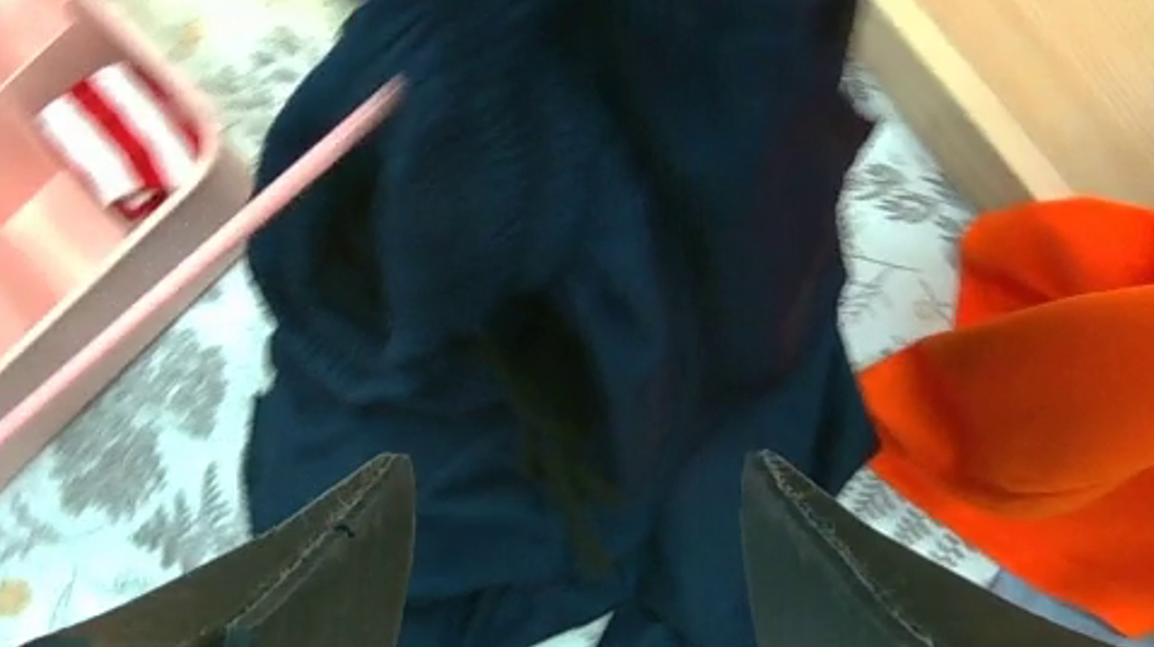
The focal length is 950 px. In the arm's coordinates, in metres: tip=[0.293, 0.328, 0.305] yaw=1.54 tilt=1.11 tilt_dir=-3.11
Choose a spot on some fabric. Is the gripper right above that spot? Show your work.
Fabric: pixel (1128, 423)
Spot straight below the gripper: (656, 545)
Gap right in the picture ≈ 0.129 m
Gap up in the picture ≈ 0.024 m
Picture right, in the arm's axes = (cos(yaw), sin(yaw)) = (cos(1.54), sin(1.54)) = (0.031, 1.000)
Picture up, in the arm's axes = (-sin(yaw), cos(yaw)) = (-1.000, 0.031)
Move = gap right × picture right + gap up × picture up = 0.129 × (0.031, 1.000) + 0.024 × (-1.000, 0.031) = (-0.020, 0.130) m
Target = tip + move = (0.293, 0.328) + (-0.020, 0.130) = (0.273, 0.458) m
Length of the move = √((-0.020)² + 0.130²) = 0.132 m
Lined up (within 0.02 m)? 0.132 ≥ 0.02, so no
